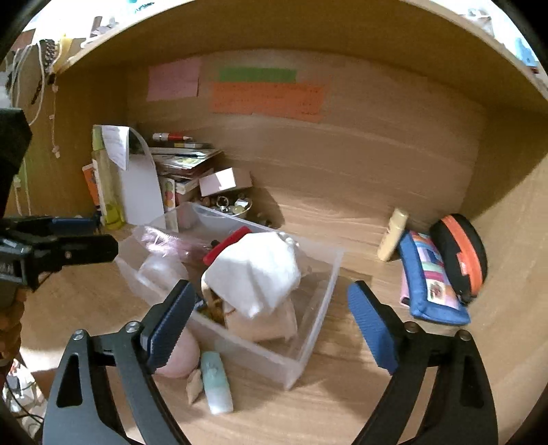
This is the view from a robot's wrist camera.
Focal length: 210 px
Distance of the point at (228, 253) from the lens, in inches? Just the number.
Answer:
8.3
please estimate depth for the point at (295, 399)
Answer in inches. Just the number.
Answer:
6.3
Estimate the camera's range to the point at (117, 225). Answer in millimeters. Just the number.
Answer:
363
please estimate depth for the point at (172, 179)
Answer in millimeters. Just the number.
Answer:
325
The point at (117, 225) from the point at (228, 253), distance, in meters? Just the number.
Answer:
0.322
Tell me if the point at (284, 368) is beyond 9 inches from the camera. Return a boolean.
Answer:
False
